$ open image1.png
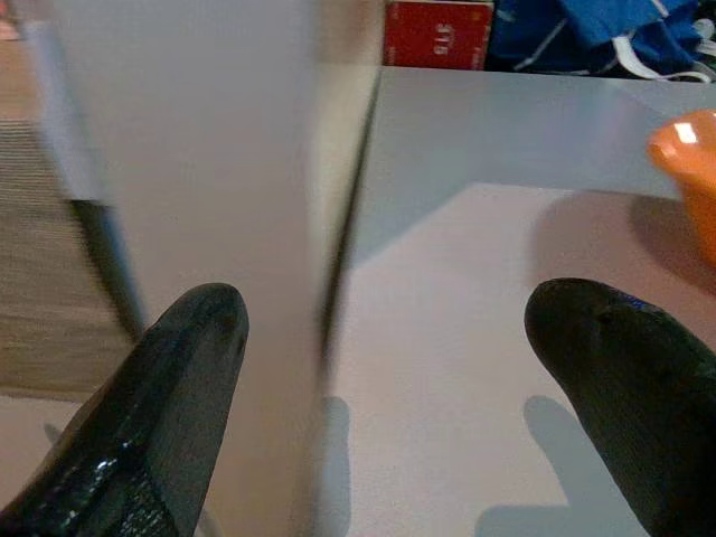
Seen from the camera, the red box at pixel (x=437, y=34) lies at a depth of 58.9 cm.
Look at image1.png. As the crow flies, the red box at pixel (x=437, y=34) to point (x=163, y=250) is 52.4 cm.
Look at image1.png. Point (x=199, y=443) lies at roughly 7.3 cm from the camera.
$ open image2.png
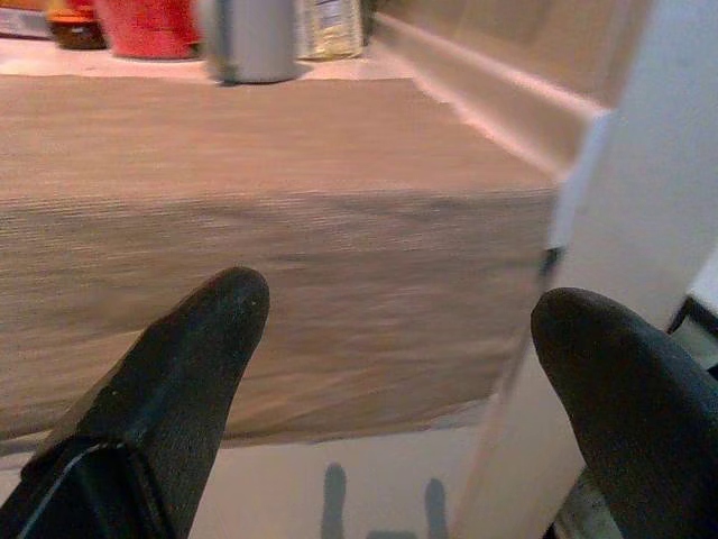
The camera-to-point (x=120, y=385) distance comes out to 6.2 cm.
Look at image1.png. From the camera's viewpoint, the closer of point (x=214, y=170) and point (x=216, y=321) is point (x=216, y=321).
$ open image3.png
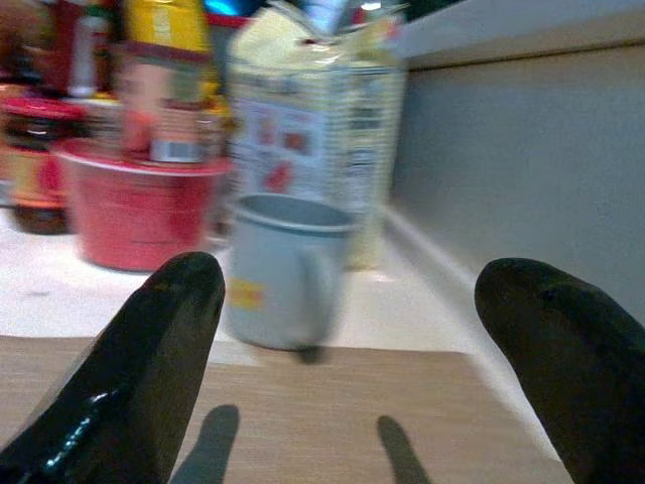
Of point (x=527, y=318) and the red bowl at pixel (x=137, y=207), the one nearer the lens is point (x=527, y=318).
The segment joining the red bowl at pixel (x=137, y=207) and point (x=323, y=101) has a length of 14.9 cm.
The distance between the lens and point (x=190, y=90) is 27.3 cm.
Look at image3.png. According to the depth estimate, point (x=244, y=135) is 35.6 cm from the camera.
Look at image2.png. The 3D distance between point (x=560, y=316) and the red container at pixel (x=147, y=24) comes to 47.2 cm.
